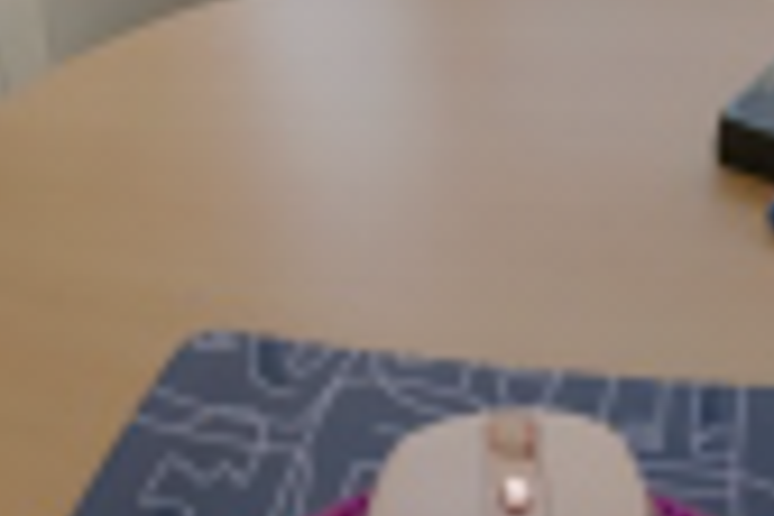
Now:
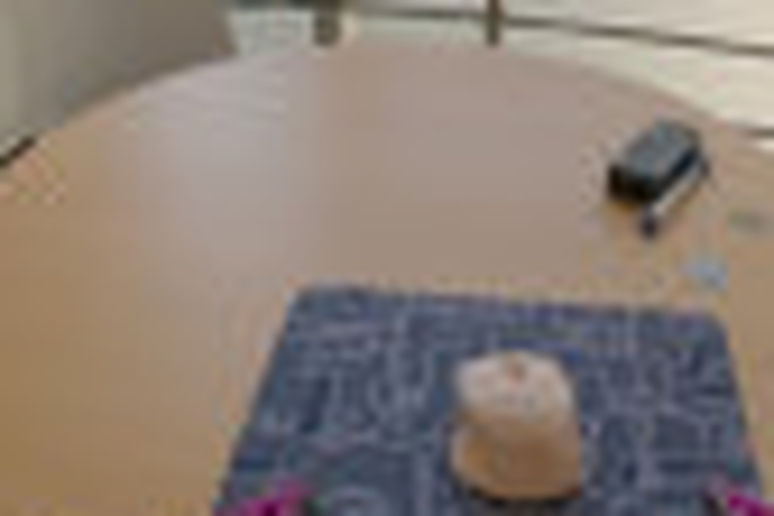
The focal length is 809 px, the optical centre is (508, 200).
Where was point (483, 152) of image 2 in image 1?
[533, 100]
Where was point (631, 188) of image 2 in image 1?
[754, 157]
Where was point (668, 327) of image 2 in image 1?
out of view
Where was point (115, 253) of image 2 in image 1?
out of view
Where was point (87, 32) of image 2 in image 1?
out of view
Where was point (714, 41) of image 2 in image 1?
out of view
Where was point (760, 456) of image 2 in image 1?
out of view
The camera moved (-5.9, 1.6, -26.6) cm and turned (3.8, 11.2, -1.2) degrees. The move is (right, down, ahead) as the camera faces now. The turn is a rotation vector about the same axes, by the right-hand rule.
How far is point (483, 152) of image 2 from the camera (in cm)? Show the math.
Same point in image 1: (533, 100)
Lens distortion: small
With the camera's turn undone = (533, 100) rotated by (-3.8, -11.2, 1.2) degrees = (375, 152)
Shift in x = 375 - 483 = -108 px
Pixels from centre = 375 - 508 = -133 px
Depth = (focal length * move right - pixels from centre * move ahead) / shift = (809 * (-5.9) - (-133) * (-26.6)) / (-108) = (-4773.1 - 3537.8) / (-108) = -8310.9 / (-108) = 77.0 cm
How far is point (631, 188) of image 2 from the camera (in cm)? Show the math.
Same point in image 1: (754, 157)
Lens distortion: too large to triangulate
Depth ~ 69.3 cm
